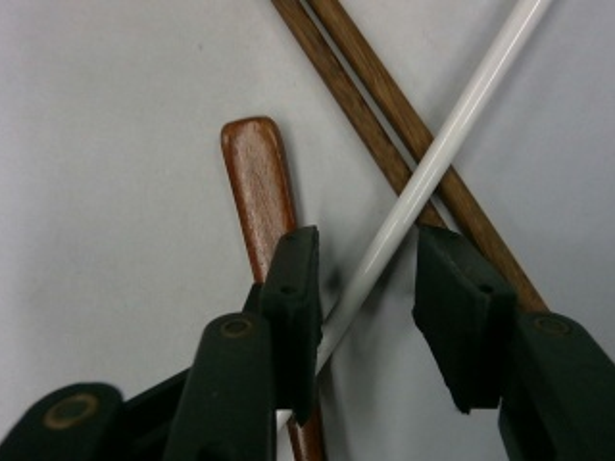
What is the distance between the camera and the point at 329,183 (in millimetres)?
114

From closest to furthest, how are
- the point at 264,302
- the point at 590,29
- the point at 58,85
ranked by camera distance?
the point at 264,302
the point at 590,29
the point at 58,85

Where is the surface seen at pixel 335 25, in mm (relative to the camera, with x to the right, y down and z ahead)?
(7, -51, 104)

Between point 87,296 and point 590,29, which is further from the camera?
point 87,296

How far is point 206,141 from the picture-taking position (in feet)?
0.387

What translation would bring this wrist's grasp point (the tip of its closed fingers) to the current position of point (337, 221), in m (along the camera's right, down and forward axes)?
(-0.009, -0.010, 0.003)

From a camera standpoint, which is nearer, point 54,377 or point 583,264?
point 583,264

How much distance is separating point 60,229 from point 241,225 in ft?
0.185

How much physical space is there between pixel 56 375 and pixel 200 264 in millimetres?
59

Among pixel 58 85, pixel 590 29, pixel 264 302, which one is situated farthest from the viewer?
pixel 58 85

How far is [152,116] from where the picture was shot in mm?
119

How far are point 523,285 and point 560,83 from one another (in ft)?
0.174

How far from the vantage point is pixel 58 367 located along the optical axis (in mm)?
133

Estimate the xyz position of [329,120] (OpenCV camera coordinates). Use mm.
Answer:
(6, -30, 112)

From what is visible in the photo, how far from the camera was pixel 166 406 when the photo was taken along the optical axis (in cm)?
6.6

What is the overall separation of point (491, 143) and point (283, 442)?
0.103 meters

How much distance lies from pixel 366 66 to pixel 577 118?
0.056 meters

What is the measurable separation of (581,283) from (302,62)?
3.77 inches

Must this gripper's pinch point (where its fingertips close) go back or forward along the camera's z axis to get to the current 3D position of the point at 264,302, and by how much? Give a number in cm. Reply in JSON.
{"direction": "back", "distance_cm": 4.2}

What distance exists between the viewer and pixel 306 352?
0.233ft

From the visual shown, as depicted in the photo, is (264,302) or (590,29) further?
(590,29)

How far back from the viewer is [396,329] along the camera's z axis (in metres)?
0.116

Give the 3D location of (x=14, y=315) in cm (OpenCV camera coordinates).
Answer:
(-8.9, 2.6, 13.3)

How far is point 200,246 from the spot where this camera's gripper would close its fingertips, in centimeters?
4.8

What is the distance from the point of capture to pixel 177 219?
12.2 cm

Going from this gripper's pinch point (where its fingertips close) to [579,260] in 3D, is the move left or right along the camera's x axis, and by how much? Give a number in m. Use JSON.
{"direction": "right", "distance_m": 0.056}

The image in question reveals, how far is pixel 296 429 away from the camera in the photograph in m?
0.109
